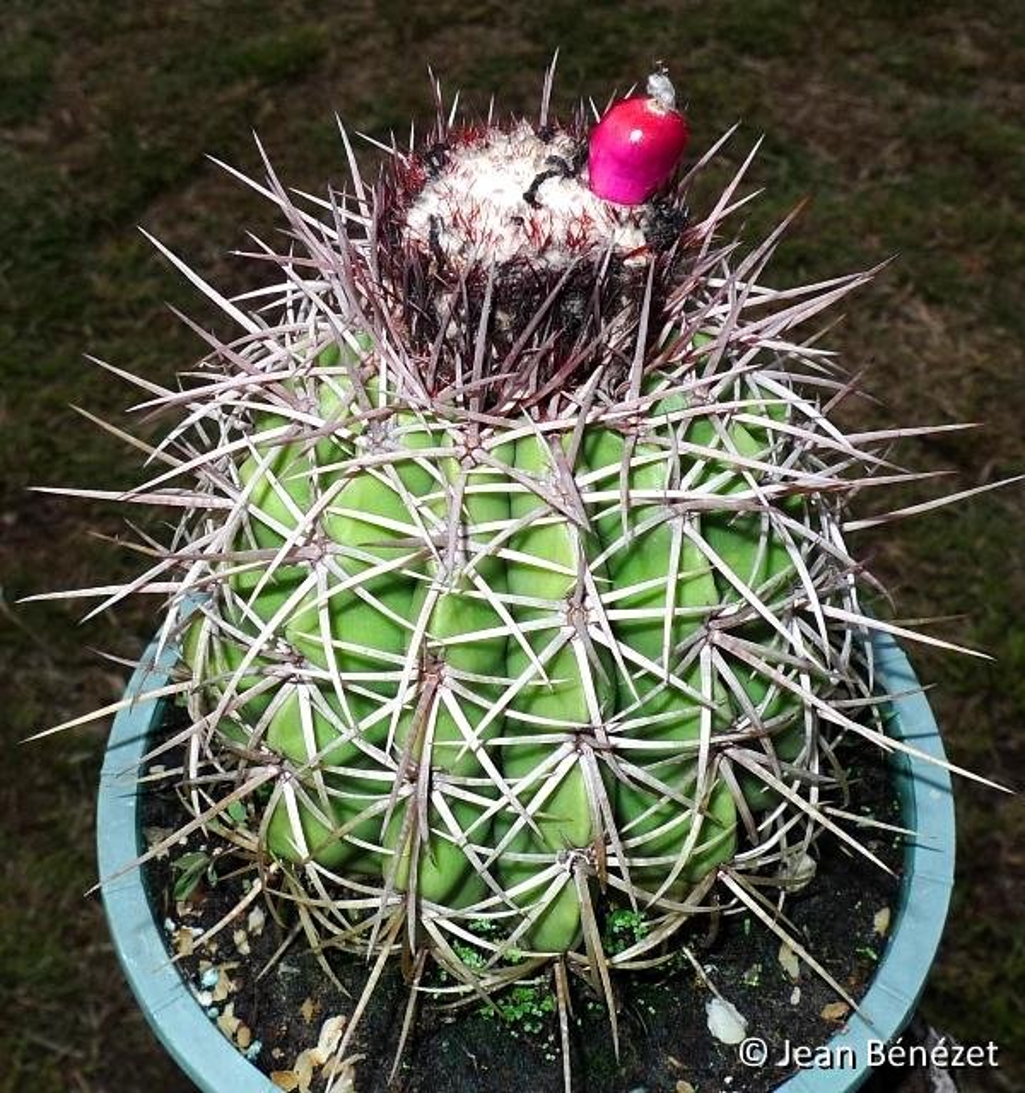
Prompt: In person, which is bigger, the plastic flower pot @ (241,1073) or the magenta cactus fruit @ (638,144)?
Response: the plastic flower pot

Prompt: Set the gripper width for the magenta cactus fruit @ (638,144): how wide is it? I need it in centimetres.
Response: About 2 centimetres across.

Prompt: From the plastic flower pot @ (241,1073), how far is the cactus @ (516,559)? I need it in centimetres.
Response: It comes to 14 centimetres.

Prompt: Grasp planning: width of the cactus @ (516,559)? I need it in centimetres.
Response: Approximately 15 centimetres.

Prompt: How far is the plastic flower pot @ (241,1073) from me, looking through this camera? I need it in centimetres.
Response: About 43 centimetres from the camera.

